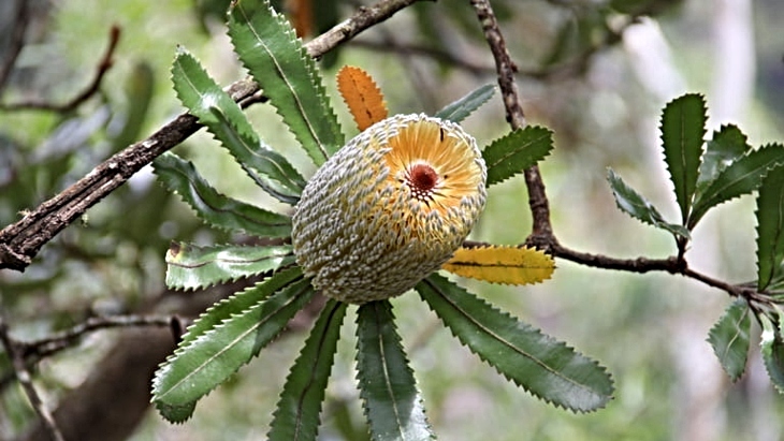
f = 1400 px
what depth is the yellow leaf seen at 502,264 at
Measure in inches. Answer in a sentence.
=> The yellow leaf seen at 502,264 lies at roughly 23.2 inches from the camera.
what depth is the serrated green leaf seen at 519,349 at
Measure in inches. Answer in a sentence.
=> The serrated green leaf seen at 519,349 lies at roughly 23.0 inches from the camera.
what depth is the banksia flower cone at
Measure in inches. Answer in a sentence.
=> The banksia flower cone lies at roughly 21.2 inches from the camera.
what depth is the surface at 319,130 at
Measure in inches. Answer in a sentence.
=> The surface at 319,130 lies at roughly 23.8 inches from the camera.
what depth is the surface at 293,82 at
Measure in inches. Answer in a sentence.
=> The surface at 293,82 lies at roughly 23.4 inches from the camera.
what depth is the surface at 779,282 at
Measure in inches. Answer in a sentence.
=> The surface at 779,282 lies at roughly 24.1 inches from the camera.
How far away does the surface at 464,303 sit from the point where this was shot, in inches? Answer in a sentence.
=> Seen from the camera, the surface at 464,303 lies at a depth of 23.5 inches.
